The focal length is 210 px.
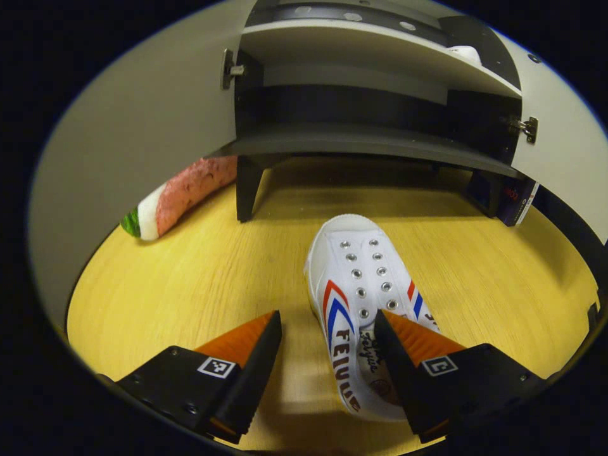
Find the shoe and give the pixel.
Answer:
(358, 298)

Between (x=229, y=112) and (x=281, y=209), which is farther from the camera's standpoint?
(x=281, y=209)

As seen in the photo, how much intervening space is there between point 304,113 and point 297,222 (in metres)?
0.30

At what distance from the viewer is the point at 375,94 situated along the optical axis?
13.38 inches

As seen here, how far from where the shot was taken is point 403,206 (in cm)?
29.9

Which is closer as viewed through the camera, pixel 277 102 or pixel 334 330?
pixel 334 330

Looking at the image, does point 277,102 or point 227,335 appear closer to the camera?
point 227,335

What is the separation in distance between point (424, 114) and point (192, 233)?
22.53 inches

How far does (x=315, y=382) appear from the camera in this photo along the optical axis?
0.11 metres

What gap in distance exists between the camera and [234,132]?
0.18 metres

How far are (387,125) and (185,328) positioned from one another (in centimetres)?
56.0

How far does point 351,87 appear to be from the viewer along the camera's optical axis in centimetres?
33.0

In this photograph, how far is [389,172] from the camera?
414 millimetres

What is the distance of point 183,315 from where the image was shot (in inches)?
6.20

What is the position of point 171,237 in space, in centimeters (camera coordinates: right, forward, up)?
(-19.9, 25.5, -1.5)

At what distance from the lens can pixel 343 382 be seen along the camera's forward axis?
0.09 metres

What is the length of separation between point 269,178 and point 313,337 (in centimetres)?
33.7

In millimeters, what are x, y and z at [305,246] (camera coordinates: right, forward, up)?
(2, 234, -24)
